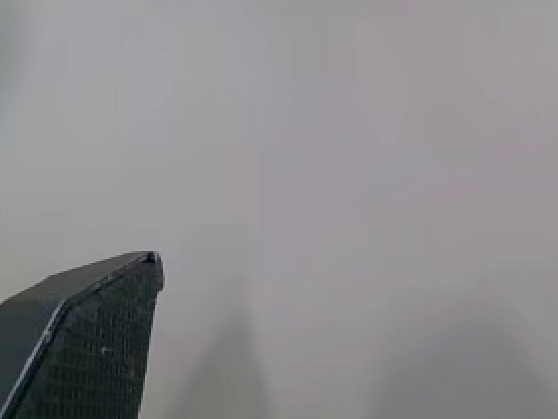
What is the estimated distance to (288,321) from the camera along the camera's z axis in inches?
5.23

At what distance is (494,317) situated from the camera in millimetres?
134

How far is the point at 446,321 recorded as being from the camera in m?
0.133

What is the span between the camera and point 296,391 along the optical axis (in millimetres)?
123

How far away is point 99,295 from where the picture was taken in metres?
0.082

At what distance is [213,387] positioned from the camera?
12.2 cm

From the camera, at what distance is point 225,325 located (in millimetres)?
131

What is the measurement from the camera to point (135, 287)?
9.4 centimetres

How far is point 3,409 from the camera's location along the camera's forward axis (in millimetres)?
64
